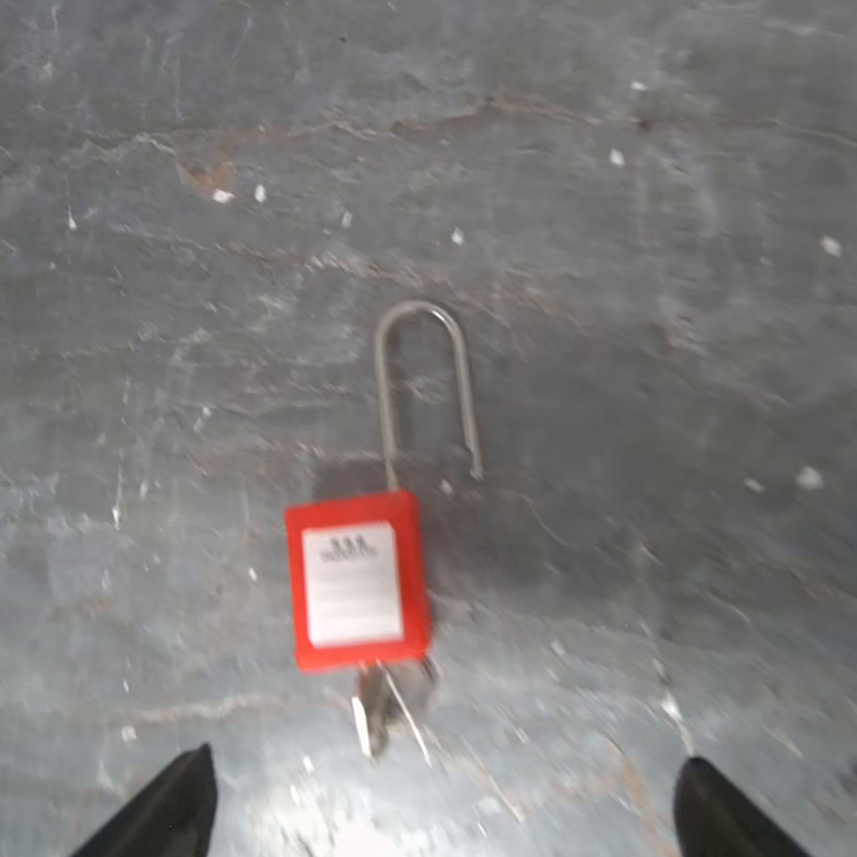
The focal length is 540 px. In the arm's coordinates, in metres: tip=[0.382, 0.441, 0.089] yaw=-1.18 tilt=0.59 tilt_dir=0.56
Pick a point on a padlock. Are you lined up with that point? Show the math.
Padlock: pixel (352, 542)
Going straight down, the gripper lands at: (466, 674)
Gap right in the picture ≈ -0.031 m
Gap up in the picture ≈ 0.040 m
Picture right, in the arm's axes = (cos(yaw), sin(yaw)) = (cos(-1.18), sin(-1.18)) = (0.381, -0.925)
Picture up, in the arm's axes = (-sin(yaw), cos(yaw)) = (0.925, 0.381)
Move = gap right * picture right + gap up * picture up = -0.031 * (0.381, -0.925) + 0.040 * (0.925, 0.381) = (0.025, 0.044) m
Goal = tip + move = (0.382, 0.441) + (0.025, 0.044) = (0.407, 0.485) m
Distance to move = sqrt(0.025^2 + 0.044^2) = 0.051 m
Lined up (within 0.02 m)? 0.051 >= 0.02, so no
